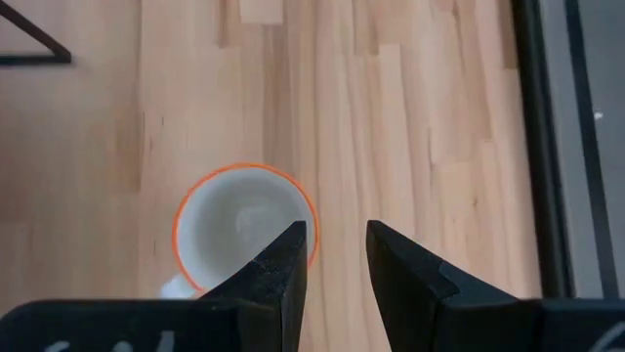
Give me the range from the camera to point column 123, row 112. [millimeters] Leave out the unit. 289
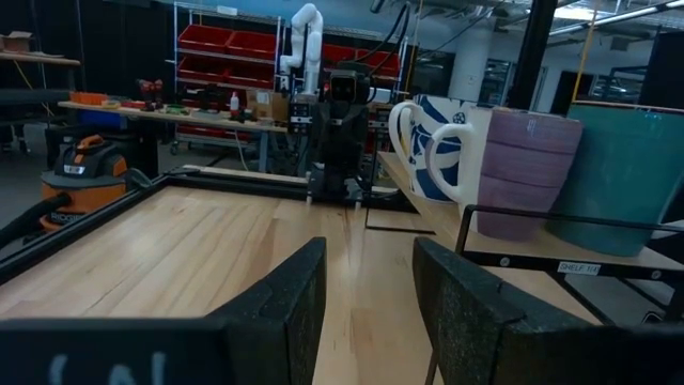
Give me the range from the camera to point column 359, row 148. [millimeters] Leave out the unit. 743
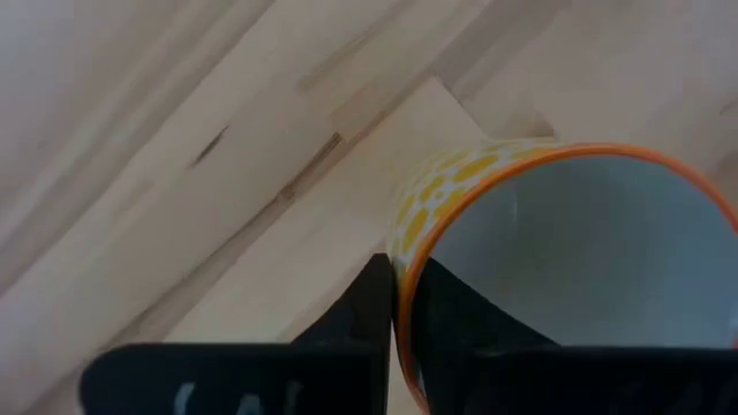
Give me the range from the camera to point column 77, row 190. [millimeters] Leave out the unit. 180
